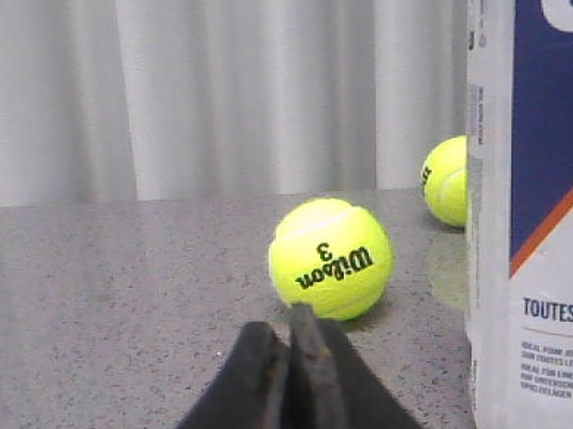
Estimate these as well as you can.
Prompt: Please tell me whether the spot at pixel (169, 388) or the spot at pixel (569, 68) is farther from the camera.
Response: spot at pixel (169, 388)

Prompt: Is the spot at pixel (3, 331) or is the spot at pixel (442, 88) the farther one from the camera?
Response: spot at pixel (442, 88)

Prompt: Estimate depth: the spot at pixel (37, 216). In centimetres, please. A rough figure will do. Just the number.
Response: 67

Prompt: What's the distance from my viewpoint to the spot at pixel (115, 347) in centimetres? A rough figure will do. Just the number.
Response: 40

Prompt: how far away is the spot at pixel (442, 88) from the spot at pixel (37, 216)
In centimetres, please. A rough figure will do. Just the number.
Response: 39

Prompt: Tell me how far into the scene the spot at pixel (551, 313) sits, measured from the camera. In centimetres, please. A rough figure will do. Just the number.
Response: 24

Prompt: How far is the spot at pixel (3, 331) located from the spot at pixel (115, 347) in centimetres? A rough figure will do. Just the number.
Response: 8

